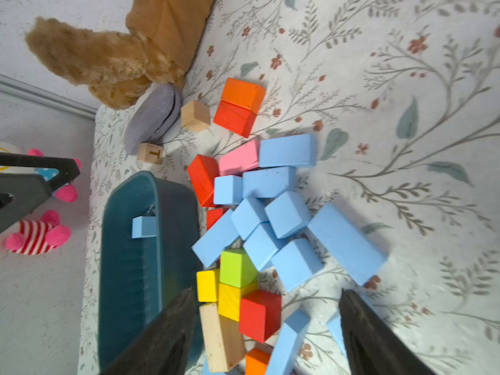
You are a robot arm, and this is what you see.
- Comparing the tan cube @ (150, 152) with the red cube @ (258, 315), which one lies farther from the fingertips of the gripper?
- the tan cube
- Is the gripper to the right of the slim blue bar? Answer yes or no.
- no
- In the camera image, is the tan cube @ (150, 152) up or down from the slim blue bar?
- up
